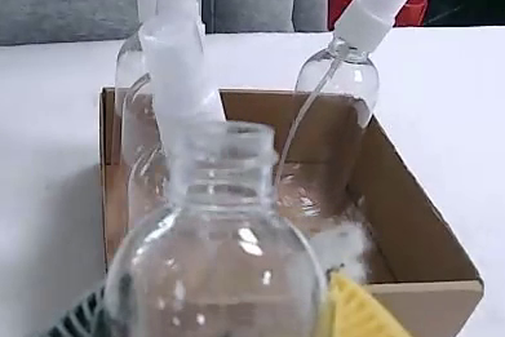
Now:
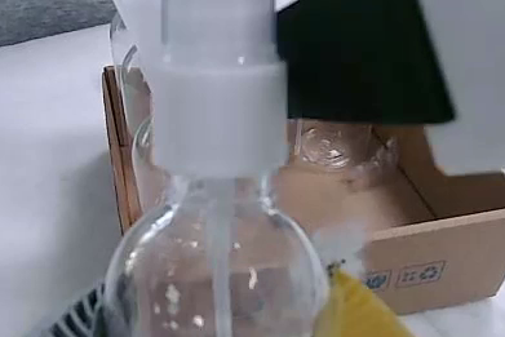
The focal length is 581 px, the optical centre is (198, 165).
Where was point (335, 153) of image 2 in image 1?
[308, 201]
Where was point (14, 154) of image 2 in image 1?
[1, 156]
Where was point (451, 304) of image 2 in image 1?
out of view
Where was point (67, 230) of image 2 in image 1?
[46, 240]
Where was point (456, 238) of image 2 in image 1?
[413, 302]
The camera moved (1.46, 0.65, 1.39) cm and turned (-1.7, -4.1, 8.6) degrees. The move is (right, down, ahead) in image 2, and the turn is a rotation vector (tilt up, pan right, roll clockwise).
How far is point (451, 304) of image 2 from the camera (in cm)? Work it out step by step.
Same point in image 1: out of view, so can't triangulate
Estimated depth ≈ 24.5 cm
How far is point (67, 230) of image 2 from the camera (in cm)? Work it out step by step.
Same point in image 1: (46, 240)
Lens distortion: small
With the camera's turn undone = (46, 240) rotated by (1.7, 4.1, -8.6) degrees = (101, 240)
Parallax in x = 101 - 67 = 34 px
Pixels from centre = 101 - 198 = -97 px
Depth = (focal length · move right - pixels from centre · move ahead) / parallax = (581 · 1.46 - (-97) · 1.39) / 34 = (848.26 - (-134.83)) / 34 = 983.09 / 34 = 28.9 cm
